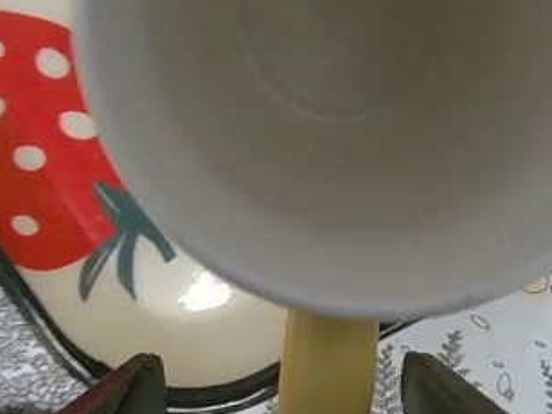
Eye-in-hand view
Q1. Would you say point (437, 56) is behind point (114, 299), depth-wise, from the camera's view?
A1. No.

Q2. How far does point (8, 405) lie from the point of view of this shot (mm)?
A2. 230

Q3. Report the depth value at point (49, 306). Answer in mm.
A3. 205

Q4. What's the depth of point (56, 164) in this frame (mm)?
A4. 208

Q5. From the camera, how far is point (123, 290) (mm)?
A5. 216

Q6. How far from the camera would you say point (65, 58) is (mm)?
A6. 201

